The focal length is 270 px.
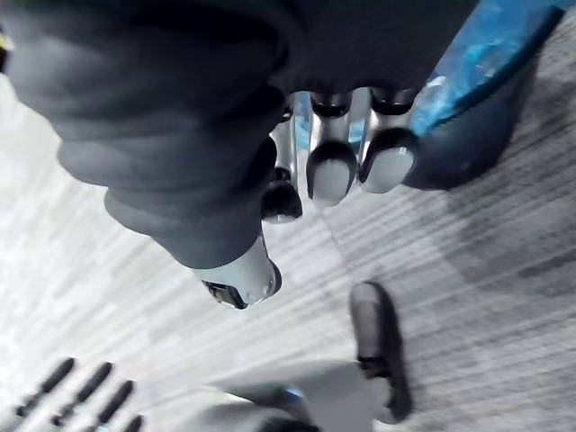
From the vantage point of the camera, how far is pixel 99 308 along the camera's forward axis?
89.8 cm

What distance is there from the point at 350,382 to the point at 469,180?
1.050 ft

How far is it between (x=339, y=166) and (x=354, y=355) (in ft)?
1.448

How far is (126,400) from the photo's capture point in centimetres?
22.0

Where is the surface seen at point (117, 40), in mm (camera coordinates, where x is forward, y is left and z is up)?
(35, 21, 24)

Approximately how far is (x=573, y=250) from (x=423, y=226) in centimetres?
17.2

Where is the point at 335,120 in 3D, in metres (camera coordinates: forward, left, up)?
(0.098, -0.020, 0.038)

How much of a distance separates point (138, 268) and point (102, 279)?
0.698ft

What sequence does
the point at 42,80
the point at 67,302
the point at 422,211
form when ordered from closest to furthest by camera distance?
the point at 42,80 < the point at 422,211 < the point at 67,302

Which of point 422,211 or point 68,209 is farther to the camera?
point 68,209

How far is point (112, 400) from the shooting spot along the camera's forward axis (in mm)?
211

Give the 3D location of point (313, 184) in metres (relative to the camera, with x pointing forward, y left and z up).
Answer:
(0.107, -0.013, 0.017)

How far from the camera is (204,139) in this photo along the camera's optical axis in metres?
0.050

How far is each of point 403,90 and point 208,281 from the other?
0.325 feet

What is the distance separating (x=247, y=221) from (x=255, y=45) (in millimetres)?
45

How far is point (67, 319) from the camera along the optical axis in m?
1.026

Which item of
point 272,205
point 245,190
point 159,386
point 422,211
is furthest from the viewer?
point 159,386

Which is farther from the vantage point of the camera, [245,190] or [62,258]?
[62,258]

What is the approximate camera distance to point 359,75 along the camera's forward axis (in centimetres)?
6.4

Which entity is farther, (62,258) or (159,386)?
(62,258)

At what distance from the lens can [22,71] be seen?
1.50 inches

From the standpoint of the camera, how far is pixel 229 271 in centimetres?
11.1

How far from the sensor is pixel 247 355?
55.8 centimetres
